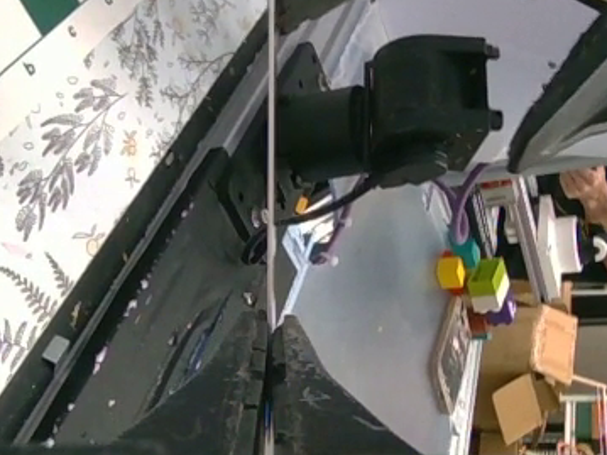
How far is point 281,268 from me, looking through this camera? I need it in mm.
513
How far off is point 401,10 from whoever took this picture? I need it in mm.
788
Depth of point 134,180 from the viewer? I need it in mm.
384
Depth estimate for point 137,109, please. I need it in mm.
394
Distance of point 401,10 relative to point 134,180? I need it in mm.
494
